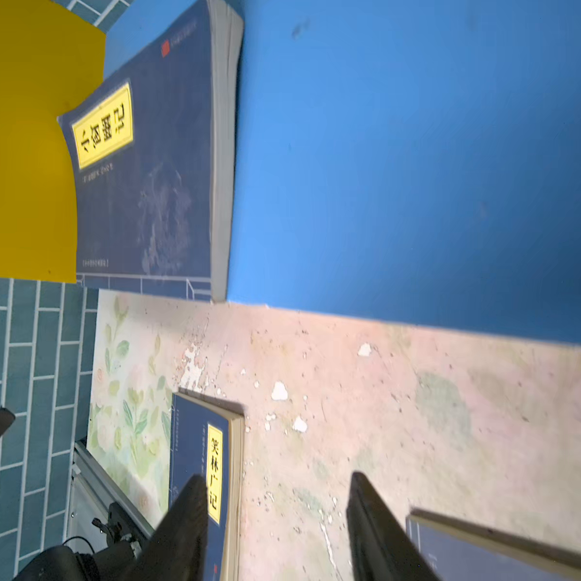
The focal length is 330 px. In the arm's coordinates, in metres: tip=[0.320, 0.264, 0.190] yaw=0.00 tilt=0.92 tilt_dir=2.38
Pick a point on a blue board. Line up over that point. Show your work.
Blue board: pixel (481, 158)
Where the gripper would land: (268, 491)
Offset right in the picture: about 0.054 m
Offset up in the picture: about 0.086 m
Picture right, in the arm's axes = (cos(yaw), sin(yaw)) = (cos(0.00), sin(0.00)) = (1.000, 0.000)
Picture up, in the arm's axes = (-sin(yaw), cos(yaw)) = (0.000, 1.000)
Move = offset right * picture right + offset up * picture up = 0.054 * (1.000, 0.000) + 0.086 * (0.000, 1.000) = (0.054, 0.086) m
Target = tip + move = (0.320, 0.264) + (0.054, 0.086) = (0.374, 0.350) m
Distance to move = sqrt(0.054^2 + 0.086^2) = 0.102 m
Lined up already (within 0.02 m)? 0.102 >= 0.02, so no
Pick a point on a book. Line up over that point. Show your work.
Book: pixel (149, 134)
Where the gripper would land: (268, 491)
Offset right in the picture: about -0.093 m
Offset up in the picture: about 0.146 m
Picture right, in the arm's axes = (cos(yaw), sin(yaw)) = (cos(0.00), sin(0.00)) = (1.000, 0.000)
Picture up, in the arm's axes = (-sin(yaw), cos(yaw)) = (0.000, 1.000)
Move = offset right * picture right + offset up * picture up = -0.093 * (1.000, 0.000) + 0.146 * (0.000, 1.000) = (-0.093, 0.146) m
Target = tip + move = (0.320, 0.264) + (-0.093, 0.146) = (0.227, 0.410) m
Distance to move = sqrt((-0.093)^2 + 0.146^2) = 0.173 m
Lined up already (within 0.02 m)? 0.173 >= 0.02, so no
